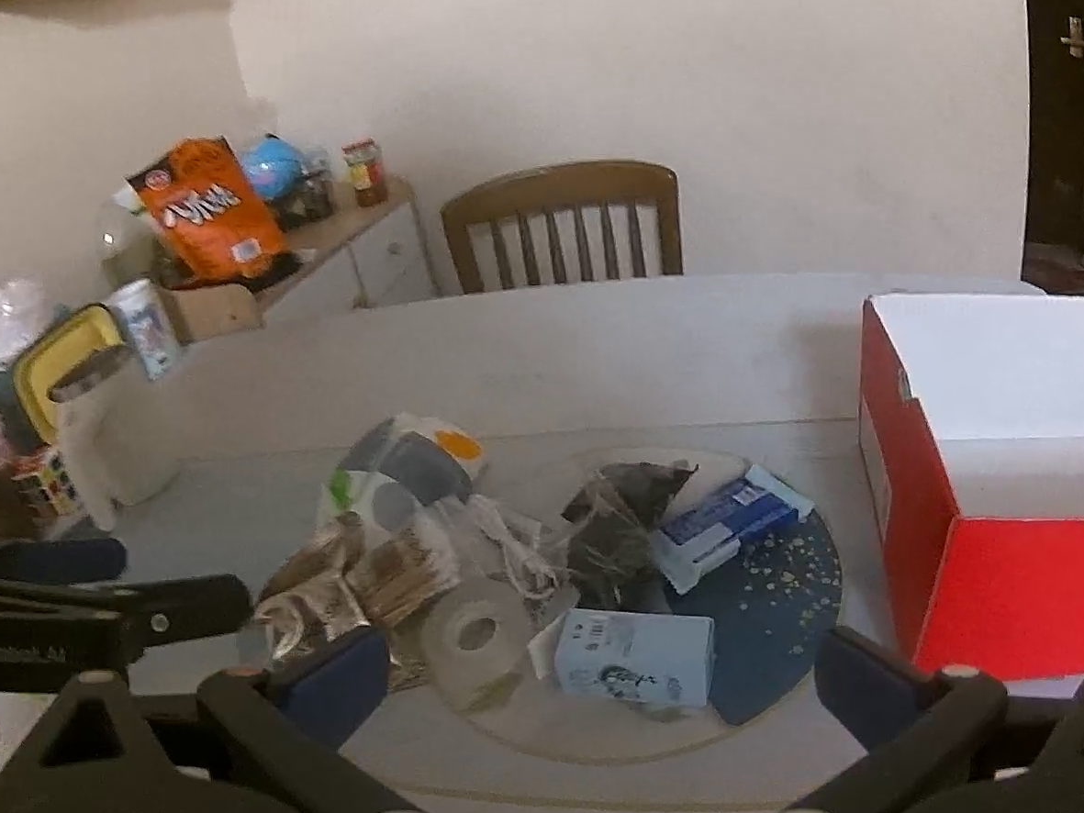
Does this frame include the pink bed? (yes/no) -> no
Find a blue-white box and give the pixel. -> (727, 520)
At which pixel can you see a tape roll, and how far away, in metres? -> (474, 640), 0.342 m
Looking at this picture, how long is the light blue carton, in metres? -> about 0.069 m
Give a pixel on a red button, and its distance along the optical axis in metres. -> not in view
